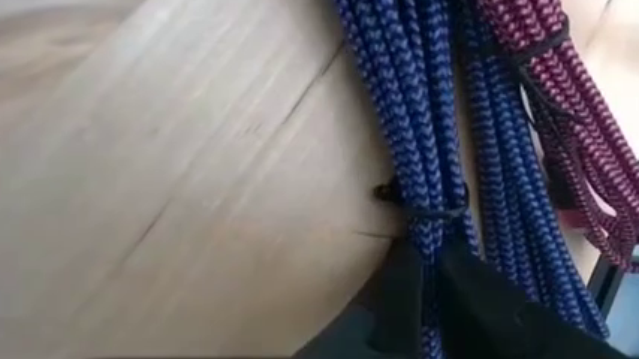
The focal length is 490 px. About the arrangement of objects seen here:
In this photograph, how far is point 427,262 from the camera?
0.310ft

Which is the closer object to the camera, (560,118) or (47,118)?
(47,118)

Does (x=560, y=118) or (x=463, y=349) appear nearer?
(x=463, y=349)

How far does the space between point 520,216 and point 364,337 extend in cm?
7.3

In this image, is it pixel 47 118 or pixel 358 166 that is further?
pixel 358 166

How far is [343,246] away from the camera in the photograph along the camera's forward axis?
9.3 centimetres

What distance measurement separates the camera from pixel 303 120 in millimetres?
86

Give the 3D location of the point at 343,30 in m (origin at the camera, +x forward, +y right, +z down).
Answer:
(0.088, 0.005, -0.027)

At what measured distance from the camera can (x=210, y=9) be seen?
0.248 ft

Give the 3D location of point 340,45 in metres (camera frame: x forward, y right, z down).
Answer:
(0.088, 0.004, -0.024)

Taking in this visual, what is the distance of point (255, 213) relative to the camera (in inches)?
3.26

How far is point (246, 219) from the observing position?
0.082m

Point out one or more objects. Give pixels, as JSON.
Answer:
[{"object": "black tie", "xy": [442, 213]}]

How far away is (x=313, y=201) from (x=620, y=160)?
85mm

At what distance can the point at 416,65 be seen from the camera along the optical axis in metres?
0.096

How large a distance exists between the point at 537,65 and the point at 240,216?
7.4 cm

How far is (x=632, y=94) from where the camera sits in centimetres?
16.1
